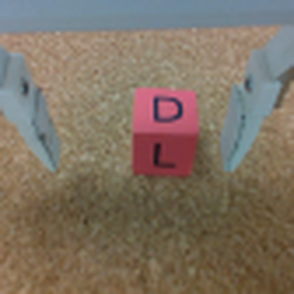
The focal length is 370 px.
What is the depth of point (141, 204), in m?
0.20
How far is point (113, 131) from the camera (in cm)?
23.2
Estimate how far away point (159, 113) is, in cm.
19.1
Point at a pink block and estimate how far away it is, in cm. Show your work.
Location: (166, 124)
Endpoints: (166, 89), (166, 173)
Span in pixels = 173 - 89 = 84 px
True span ≈ 4.6 cm
Distance = focal length × true span / span in pixels = 370 × 4.6 / 84 = 20.3 cm
